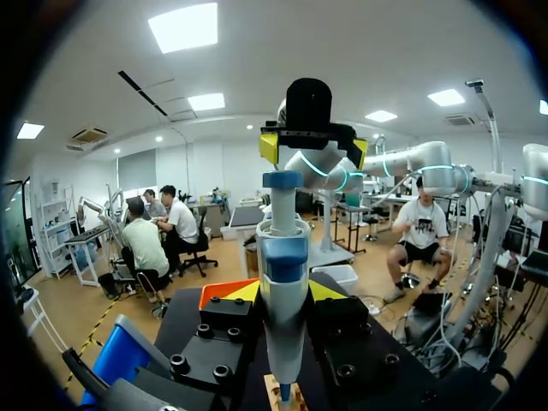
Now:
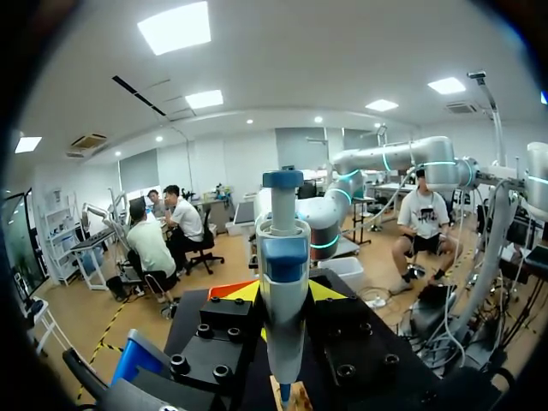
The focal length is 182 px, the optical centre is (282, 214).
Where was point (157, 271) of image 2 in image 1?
[149, 270]
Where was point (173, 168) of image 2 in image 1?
[171, 169]
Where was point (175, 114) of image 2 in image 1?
[176, 115]
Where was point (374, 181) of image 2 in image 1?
[371, 191]
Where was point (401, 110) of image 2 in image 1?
[399, 121]
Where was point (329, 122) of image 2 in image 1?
hidden
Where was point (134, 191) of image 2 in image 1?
[131, 190]
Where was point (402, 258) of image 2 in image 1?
[396, 266]
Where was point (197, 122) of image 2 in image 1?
[197, 124]
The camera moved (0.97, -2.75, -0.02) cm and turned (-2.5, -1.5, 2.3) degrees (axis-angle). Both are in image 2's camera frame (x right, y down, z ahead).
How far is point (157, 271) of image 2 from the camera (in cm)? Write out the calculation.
In image 1: (149, 270)
Lens distortion: too large to triangulate
Depth by eye ~ 124.0 cm
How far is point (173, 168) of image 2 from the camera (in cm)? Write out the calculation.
In image 1: (171, 169)
Lens distortion: too large to triangulate
Depth by eye ~ 456.6 cm
